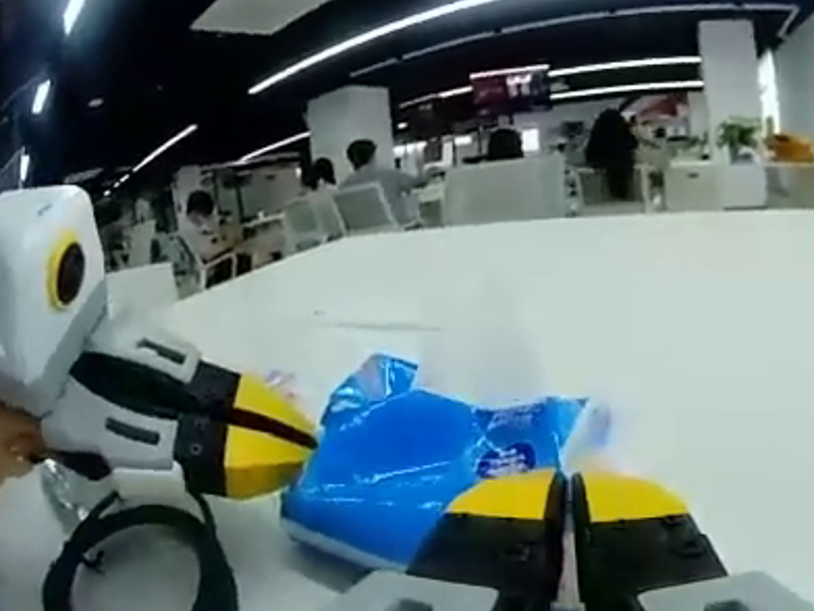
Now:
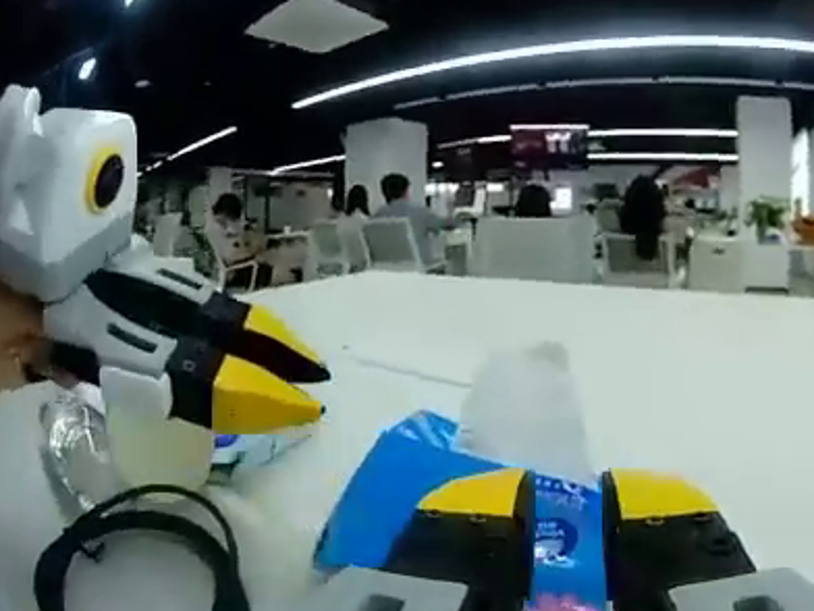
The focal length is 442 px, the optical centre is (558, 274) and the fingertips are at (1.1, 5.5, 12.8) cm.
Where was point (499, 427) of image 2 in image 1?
[459, 363]
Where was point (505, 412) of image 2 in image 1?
[469, 351]
